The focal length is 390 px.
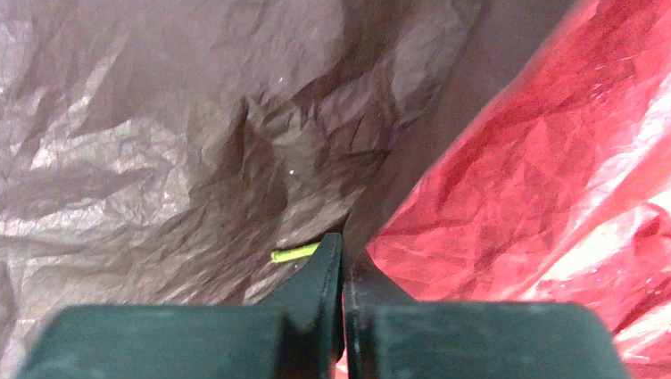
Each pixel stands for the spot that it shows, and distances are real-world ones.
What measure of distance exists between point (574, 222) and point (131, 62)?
17.6 cm

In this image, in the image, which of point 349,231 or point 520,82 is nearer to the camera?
point 520,82

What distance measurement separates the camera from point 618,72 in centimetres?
13.3

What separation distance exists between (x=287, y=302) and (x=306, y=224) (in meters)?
0.086

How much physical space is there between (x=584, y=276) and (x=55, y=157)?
0.709 feet

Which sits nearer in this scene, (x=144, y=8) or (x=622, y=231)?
(x=144, y=8)

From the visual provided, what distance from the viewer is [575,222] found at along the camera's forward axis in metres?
0.148

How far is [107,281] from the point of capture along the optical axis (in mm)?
162

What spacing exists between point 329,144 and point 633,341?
15.7cm

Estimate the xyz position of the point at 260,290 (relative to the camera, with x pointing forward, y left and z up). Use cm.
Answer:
(18.0, 3.5, -4.7)

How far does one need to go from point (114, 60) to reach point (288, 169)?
73 millimetres

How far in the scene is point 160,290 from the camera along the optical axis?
0.555ft

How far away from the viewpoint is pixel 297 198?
165mm

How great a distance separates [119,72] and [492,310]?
0.150m

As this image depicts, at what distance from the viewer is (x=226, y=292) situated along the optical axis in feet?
0.592

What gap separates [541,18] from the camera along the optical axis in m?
0.131

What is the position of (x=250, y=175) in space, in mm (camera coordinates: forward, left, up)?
(154, 33, 6)

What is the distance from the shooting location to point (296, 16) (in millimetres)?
136

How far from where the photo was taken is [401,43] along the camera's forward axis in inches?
5.57

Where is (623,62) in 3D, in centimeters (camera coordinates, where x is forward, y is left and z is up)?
(13.2, -10.1, 4.5)
